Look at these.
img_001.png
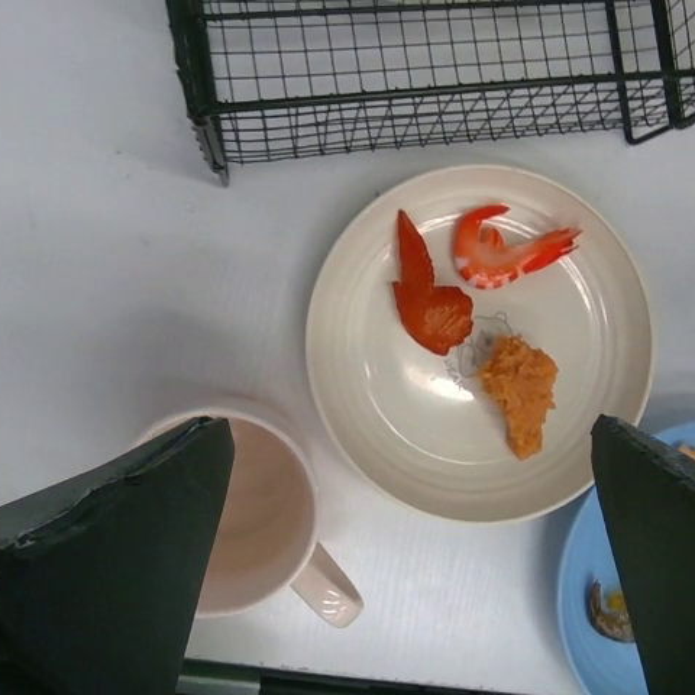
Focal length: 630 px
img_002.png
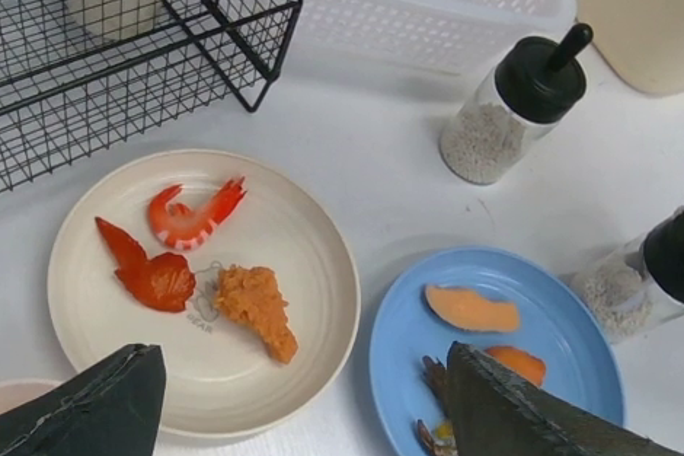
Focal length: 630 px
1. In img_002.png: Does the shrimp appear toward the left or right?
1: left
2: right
1
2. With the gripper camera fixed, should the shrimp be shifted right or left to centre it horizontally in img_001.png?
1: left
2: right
1
